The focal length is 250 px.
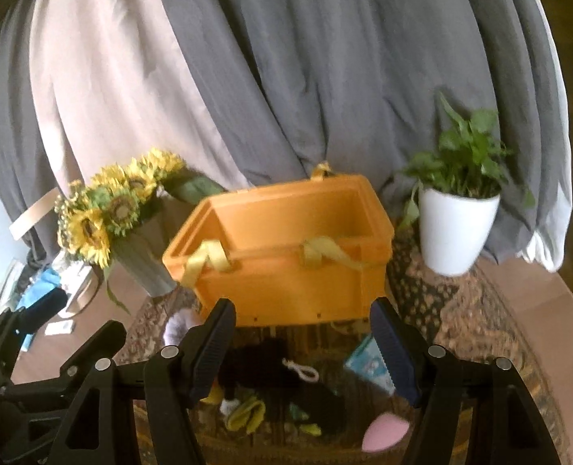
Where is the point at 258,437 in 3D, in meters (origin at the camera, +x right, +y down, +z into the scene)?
(-0.037, 0.238, 0.217)

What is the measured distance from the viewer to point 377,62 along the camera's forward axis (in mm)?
346

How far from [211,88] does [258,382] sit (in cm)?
47.3

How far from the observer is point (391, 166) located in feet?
1.47

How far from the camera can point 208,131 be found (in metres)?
0.49

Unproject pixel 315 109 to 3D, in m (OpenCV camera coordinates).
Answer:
(0.048, -0.216, 0.397)

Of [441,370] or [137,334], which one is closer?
[441,370]

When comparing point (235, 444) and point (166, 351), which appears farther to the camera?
point (235, 444)

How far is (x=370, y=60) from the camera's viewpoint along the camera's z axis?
30.3 centimetres

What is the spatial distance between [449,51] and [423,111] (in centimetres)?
12.8

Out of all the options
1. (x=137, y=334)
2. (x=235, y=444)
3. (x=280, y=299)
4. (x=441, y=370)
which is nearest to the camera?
(x=441, y=370)

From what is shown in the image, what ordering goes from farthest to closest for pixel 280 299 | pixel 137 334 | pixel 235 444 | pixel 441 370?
pixel 137 334, pixel 280 299, pixel 235 444, pixel 441 370

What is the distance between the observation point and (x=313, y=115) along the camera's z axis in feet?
1.32

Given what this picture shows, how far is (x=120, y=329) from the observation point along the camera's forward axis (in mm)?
116

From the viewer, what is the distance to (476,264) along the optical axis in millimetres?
357

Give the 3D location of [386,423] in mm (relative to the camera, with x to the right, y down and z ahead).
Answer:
(96, 192, 180)

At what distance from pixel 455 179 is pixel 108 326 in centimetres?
43.6

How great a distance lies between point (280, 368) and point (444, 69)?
492 mm

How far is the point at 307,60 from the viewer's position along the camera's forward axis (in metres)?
0.35

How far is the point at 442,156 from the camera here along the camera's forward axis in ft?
0.93

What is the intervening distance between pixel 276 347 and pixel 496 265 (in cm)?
41.4

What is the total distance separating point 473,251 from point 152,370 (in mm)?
429
